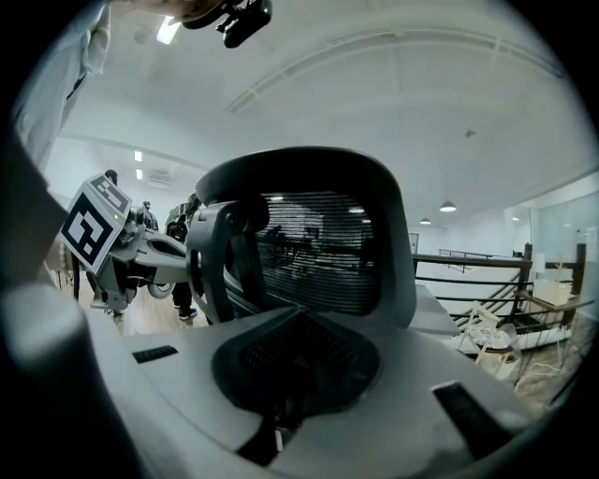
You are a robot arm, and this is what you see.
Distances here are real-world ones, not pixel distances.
Point (x=381, y=121) and point (x=377, y=114) sit about 0.6 ft from each other.
Point (x=403, y=122) and point (x=392, y=121) sit about 0.8 ft from each other.
As far as I can tell, point (x=381, y=121) is 6.4 ft from the camera.
Measured from the camera, point (x=377, y=114) is 6.1 ft away.
Between point (x=422, y=258) and point (x=403, y=122), the lens is nearest to point (x=422, y=258).
The distance between the camera and point (x=392, y=121) comes out to 6.2 ft.
